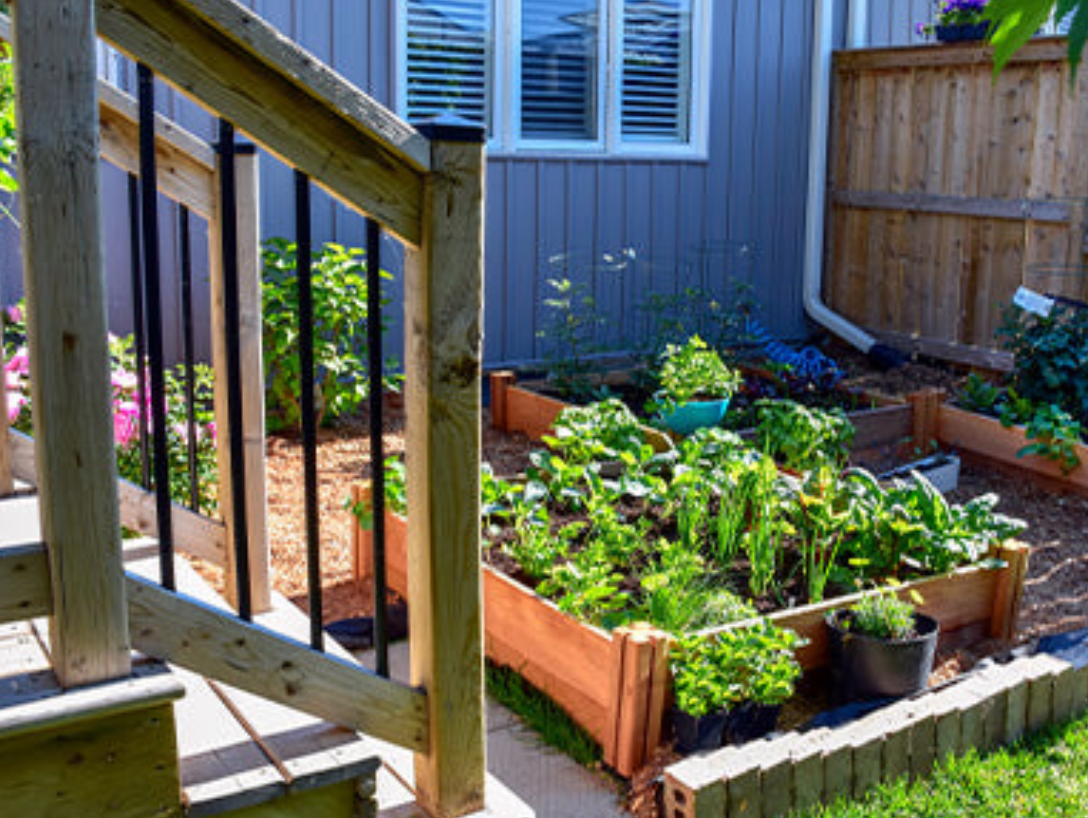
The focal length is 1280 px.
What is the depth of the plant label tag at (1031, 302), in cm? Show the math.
Edges: (1013, 294), (1052, 311)
True size ≈ 22.2 cm
Apparent size = √((1052 − 1013)² + (311 − 294)²) = 43 px
Distance = focal length × true size ÷ apparent size = 1280 × 22.2 ÷ 43 = 660.8 cm
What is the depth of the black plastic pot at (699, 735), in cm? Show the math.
Edges: (671, 728), (726, 728)
True size ≈ 13.7 cm
Apparent size = 726 − 671 = 55 px
Distance = focal length × true size ÷ apparent size = 1280 × 13.7 ÷ 55 = 318.8 cm
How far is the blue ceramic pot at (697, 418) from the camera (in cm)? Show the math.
Edges: (655, 420), (729, 405)
True size ≈ 34.7 cm
Apparent size = √((729 − 655)² + (420 − 405)²) = 76 px
Distance = focal length × true size ÷ apparent size = 1280 × 34.7 ÷ 76 = 584.4 cm
